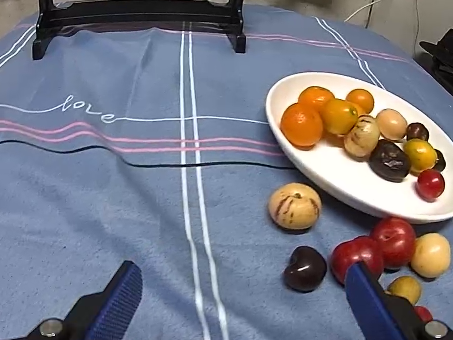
how far away is the dark plum from the camera in this shot
Give it in inches. Reply in plain English.
8.2 inches or so.
In this image, is the striped pale fruit narrower than 0.67 inches? Answer yes or no.
no
Distance, the striped pale fruit located at (292, 207) to the dark plum located at (305, 267) (inches)? Reply in plain English.
Around 1.9 inches, point to point.
So how far away from us is the black stand in this picture (inches)? Reply in plain English.
18.2 inches from the camera.
